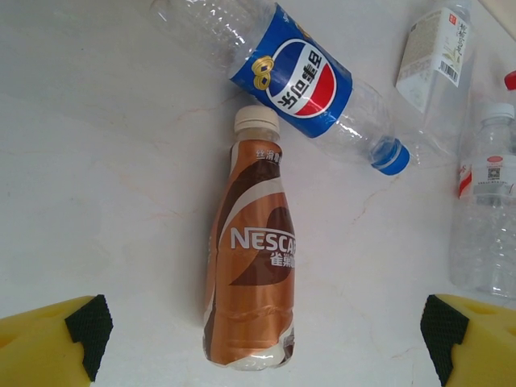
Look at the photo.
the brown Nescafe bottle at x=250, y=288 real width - 5.2 cm
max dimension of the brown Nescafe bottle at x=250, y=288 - 16.1 cm
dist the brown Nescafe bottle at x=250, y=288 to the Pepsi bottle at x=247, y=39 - 14.6 cm
